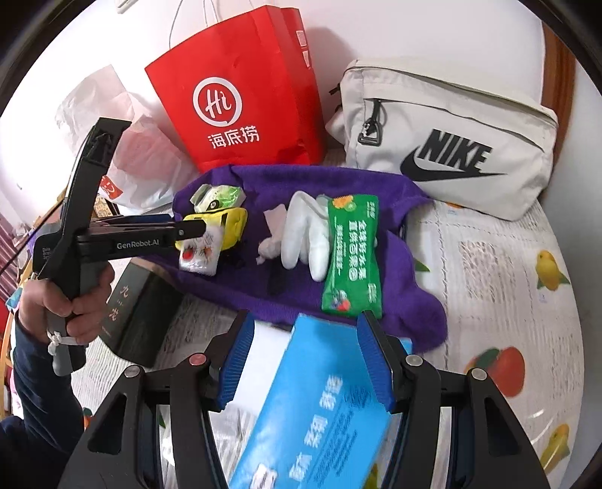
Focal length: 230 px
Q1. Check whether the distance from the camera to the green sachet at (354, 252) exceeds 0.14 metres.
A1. yes

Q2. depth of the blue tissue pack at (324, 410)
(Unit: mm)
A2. 123 millimetres

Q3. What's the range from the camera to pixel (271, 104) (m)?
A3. 0.25 metres

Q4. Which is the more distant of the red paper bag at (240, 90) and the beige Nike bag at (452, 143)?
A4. the red paper bag

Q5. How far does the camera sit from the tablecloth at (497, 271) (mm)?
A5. 201 millimetres

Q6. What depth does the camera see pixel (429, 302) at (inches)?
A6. 7 inches

